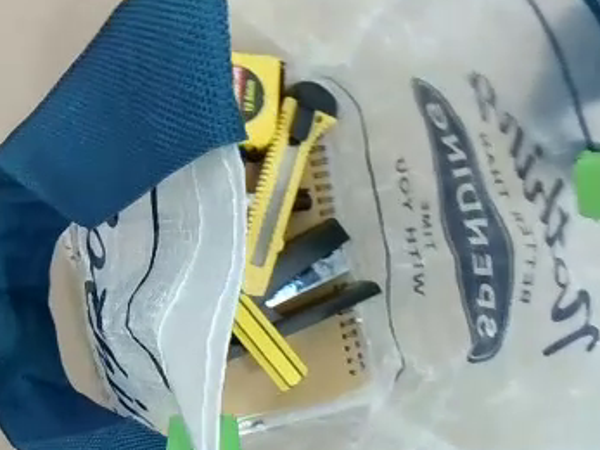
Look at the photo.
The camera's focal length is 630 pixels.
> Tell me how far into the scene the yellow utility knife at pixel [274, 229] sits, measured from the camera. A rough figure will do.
Approx. 14 in.
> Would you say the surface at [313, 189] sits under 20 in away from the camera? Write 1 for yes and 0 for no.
1
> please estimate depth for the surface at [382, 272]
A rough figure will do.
Approx. 15 in.
